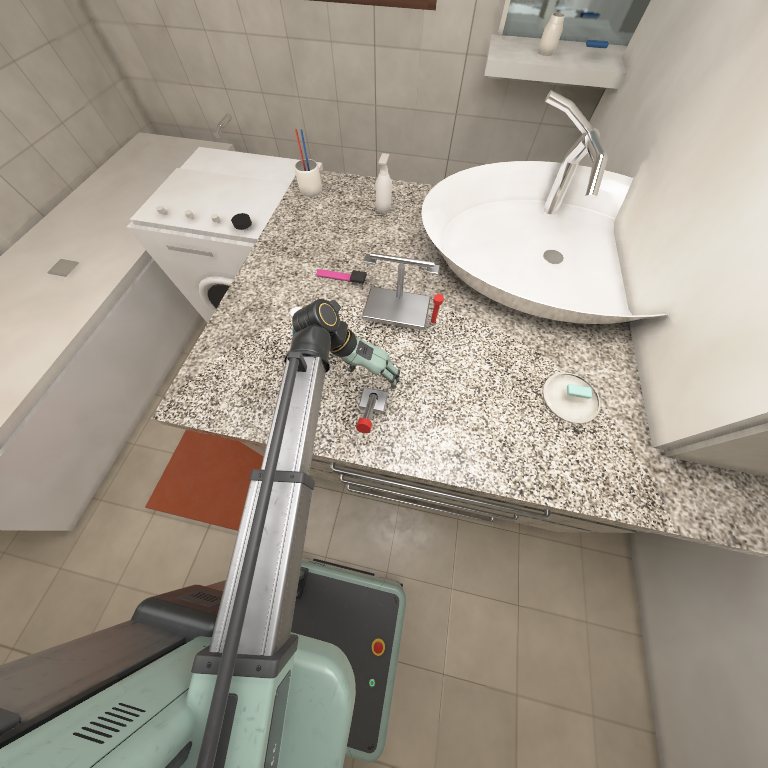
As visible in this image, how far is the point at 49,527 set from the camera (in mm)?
1359

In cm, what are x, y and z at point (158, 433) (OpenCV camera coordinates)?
(-127.3, 27.9, 167.9)

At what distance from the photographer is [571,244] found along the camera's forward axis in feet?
3.583

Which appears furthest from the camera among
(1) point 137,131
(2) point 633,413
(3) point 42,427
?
(1) point 137,131

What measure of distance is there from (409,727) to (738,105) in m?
2.190

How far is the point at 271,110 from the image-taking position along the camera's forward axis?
1985 mm

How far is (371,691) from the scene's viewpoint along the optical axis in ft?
3.330

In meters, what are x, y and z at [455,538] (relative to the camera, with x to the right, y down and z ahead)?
(0.349, 0.755, 1.454)

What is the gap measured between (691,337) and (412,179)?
2.085 meters

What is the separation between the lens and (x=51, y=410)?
1280 mm

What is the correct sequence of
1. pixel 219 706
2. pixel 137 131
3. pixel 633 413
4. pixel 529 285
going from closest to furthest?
pixel 219 706 → pixel 633 413 → pixel 529 285 → pixel 137 131

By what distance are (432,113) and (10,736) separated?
257.1 centimetres

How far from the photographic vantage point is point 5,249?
160.1 cm

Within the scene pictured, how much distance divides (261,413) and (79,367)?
47.34 inches

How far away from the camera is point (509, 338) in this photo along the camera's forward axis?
0.915 meters

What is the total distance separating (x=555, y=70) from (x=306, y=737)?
2223 mm

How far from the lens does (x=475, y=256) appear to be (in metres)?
1.062

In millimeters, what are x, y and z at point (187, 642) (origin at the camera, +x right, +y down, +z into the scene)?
(-307, 404, 465)

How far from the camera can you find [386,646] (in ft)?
3.505

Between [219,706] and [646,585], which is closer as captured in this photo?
[219,706]

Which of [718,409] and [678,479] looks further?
[678,479]

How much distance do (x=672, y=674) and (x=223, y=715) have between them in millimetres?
1709

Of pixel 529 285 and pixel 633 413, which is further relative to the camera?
pixel 529 285
